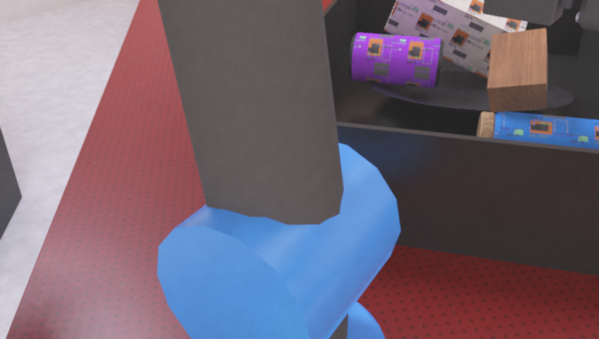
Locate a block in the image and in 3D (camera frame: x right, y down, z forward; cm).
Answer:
(518, 71), at (23.9, -10.7, 62.4)

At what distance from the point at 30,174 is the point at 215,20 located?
86.02 inches

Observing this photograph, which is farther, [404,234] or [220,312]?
[404,234]

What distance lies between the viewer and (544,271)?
1.677ft

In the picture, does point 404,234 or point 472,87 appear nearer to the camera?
point 404,234

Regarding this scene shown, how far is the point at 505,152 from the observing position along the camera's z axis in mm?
471

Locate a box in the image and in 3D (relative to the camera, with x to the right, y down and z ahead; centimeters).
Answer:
[453,27], at (22.1, -20.3, 81.7)

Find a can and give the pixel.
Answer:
(395, 59)

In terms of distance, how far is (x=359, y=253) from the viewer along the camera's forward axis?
0.33 meters

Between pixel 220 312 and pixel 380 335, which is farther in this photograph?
pixel 380 335

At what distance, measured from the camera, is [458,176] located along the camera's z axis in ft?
1.62

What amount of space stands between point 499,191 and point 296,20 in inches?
11.74

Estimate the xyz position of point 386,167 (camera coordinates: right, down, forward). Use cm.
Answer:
(7.7, -0.2, 50.8)

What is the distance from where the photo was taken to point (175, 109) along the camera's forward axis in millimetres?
819

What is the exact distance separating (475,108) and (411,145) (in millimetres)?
275

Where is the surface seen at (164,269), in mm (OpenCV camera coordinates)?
(-78, 58, 330)

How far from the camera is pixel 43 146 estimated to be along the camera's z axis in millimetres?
2389

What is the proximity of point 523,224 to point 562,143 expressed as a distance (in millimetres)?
152

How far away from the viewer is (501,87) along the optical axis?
2.024 feet

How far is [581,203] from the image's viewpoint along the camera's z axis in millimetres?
475
